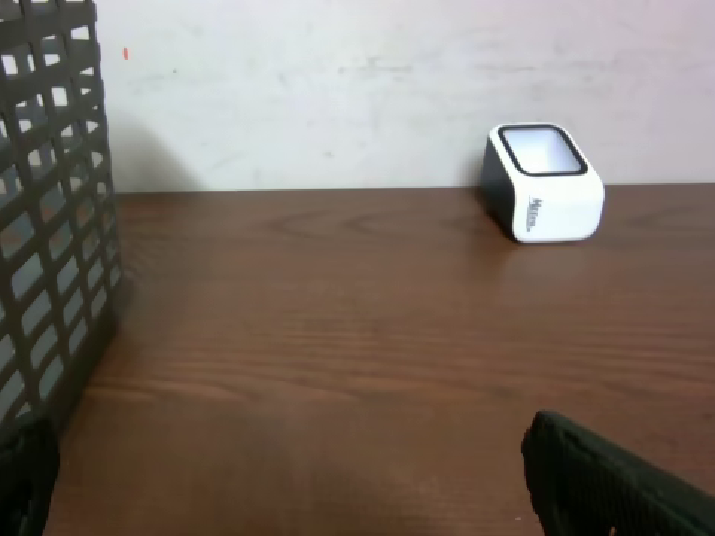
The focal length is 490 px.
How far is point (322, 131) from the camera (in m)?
0.578
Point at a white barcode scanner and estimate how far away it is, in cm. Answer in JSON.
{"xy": [542, 186], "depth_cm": 45.6}
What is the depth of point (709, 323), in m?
0.371
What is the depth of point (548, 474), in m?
0.086
